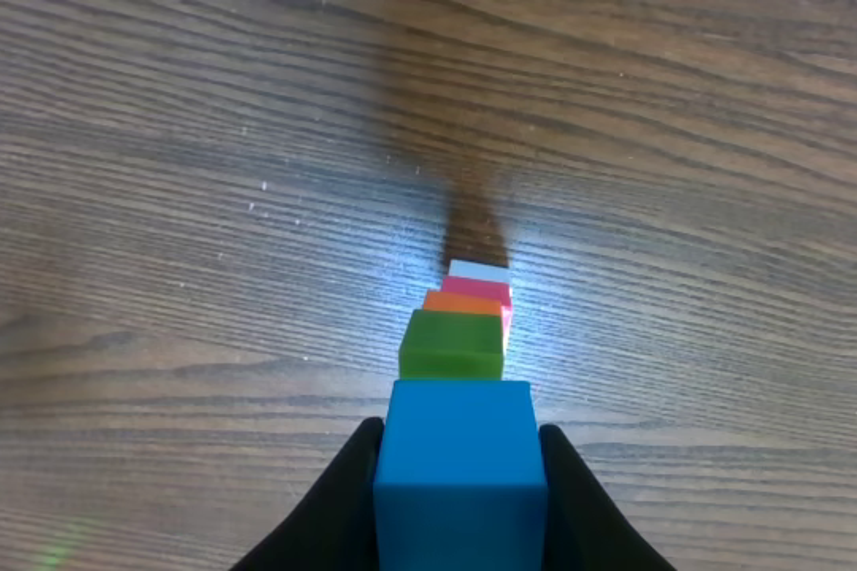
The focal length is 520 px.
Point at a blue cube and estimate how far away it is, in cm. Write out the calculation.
Position in the image: (459, 481)
Endpoints: (375, 475), (545, 475)
Span in the image = 545 - 375 = 170 px
Actual span ≈ 2.5 cm
Depth = focal length * actual span / span in the image = 520 * 2.5 / 170 = 7.6 cm
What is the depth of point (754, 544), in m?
0.27
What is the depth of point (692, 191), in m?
0.21
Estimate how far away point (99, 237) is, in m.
0.23
